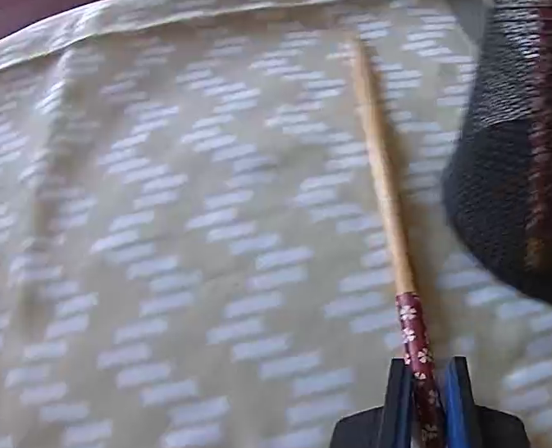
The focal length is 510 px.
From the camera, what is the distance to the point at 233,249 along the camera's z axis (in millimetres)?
156

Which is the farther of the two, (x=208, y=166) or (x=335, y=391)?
(x=208, y=166)

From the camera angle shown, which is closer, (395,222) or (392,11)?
(395,222)

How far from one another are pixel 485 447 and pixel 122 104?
18.6 centimetres

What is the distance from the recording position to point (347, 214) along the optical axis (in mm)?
160

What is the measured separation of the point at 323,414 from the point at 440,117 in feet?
0.400

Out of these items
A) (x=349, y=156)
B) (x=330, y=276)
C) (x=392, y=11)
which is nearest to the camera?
(x=330, y=276)

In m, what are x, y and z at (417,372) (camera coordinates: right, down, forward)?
(0.035, 0.037, 0.119)

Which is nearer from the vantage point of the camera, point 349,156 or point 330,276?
point 330,276

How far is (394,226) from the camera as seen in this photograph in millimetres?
150

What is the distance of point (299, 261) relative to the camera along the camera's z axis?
0.151 metres

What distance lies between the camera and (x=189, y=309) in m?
0.145

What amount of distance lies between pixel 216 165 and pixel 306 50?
7.6 cm

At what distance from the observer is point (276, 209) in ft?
0.539

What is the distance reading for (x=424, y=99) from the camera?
0.192m

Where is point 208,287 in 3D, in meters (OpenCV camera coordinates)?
(-0.020, 0.018, 0.149)

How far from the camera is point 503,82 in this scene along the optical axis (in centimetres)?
10.7

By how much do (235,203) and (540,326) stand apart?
103 millimetres

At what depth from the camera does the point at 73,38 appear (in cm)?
22.6

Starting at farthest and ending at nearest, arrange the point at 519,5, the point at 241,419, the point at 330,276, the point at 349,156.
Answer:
the point at 349,156 → the point at 330,276 → the point at 241,419 → the point at 519,5

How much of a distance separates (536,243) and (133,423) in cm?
12.0

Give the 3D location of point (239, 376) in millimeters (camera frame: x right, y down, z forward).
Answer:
(-11, 40, 131)
